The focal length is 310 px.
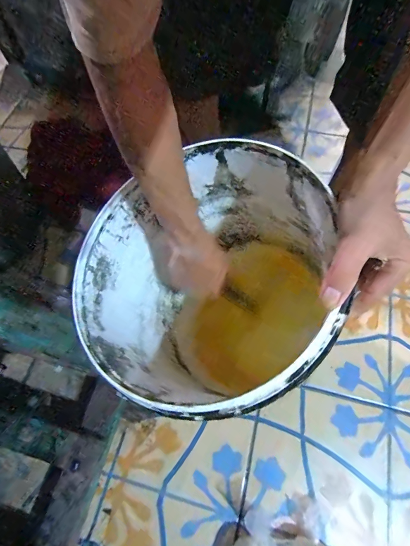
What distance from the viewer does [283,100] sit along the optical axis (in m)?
1.026

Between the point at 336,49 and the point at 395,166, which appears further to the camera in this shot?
the point at 336,49

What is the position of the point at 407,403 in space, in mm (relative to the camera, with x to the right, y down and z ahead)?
(405, 262, 614)

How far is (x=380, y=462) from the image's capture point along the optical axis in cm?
57.2

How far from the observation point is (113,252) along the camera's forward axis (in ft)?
1.414

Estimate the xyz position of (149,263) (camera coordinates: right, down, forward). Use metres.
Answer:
(-0.091, -0.016, 0.505)

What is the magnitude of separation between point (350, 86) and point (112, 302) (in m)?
0.512

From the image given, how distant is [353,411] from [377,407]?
4.9 cm

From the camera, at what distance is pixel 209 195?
0.469 m

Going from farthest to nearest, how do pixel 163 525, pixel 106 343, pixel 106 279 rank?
1. pixel 163 525
2. pixel 106 279
3. pixel 106 343

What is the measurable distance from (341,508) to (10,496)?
0.576m

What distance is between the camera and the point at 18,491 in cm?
54.5

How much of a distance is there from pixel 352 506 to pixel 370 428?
139mm

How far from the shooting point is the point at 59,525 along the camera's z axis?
1.492ft

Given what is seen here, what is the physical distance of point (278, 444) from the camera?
59.8cm

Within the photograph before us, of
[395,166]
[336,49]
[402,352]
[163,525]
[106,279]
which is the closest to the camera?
[395,166]

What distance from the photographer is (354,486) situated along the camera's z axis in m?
0.553

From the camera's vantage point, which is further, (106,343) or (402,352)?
(402,352)

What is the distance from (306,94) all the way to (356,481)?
1.071 metres

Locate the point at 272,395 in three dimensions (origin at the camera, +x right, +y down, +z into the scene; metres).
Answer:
(0.058, 0.104, 0.261)

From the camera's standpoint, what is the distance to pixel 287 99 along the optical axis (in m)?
1.026

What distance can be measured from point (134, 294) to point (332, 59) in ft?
3.462

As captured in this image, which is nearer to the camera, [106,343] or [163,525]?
[106,343]
